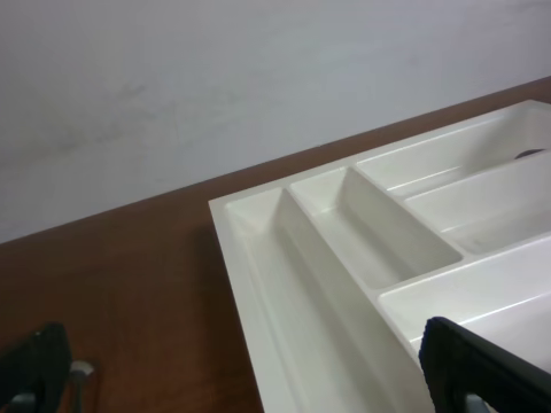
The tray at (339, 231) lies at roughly 17 inches from the camera.
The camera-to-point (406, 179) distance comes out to 19 inches.
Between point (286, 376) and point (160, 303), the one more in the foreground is point (286, 376).
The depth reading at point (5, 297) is 17 inches.
